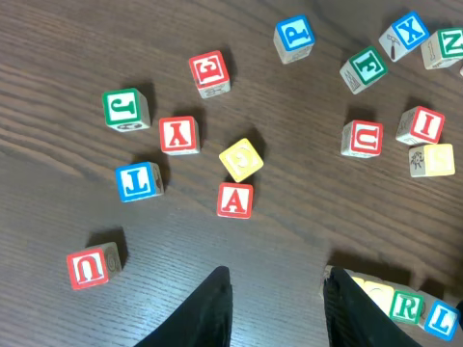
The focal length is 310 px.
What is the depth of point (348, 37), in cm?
33.0
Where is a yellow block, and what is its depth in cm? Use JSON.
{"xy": [240, 158], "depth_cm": 28.2}
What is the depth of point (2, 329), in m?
0.28
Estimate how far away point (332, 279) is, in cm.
8.7
